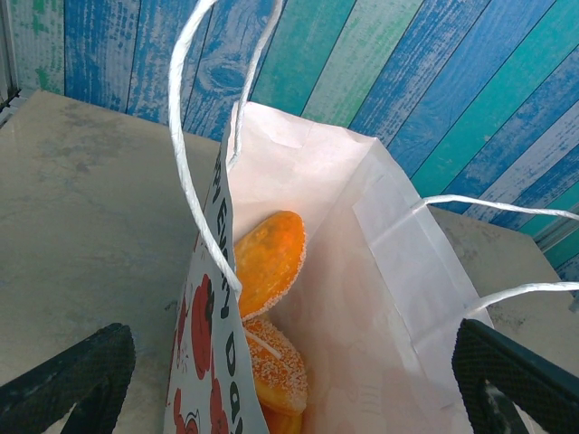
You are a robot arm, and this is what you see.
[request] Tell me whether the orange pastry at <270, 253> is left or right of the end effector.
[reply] To center on the orange pastry at <270, 253>, the arm must translate left.
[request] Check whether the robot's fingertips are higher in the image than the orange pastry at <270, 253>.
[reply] No.
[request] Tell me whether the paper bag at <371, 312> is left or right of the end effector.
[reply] To center on the paper bag at <371, 312>, the arm must translate right.
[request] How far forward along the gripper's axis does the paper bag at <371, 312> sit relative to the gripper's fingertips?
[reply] Only counting the approach direction, the paper bag at <371, 312> is forward of the fingertip plane by 0.121 m.
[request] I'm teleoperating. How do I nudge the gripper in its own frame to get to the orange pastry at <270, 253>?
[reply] Measured from the fingertips in gripper coordinates, the orange pastry at <270, 253> lies 0.019 m to the left, 0.085 m down and 0.174 m forward.
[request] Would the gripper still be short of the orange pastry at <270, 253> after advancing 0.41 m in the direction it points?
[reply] No.
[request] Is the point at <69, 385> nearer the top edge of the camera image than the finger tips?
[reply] No.
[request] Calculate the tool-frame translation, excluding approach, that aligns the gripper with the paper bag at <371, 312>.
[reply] The alignment correction needed for the paper bag at <371, 312> in the gripper frame is 0.055 m to the right and 0.100 m down.
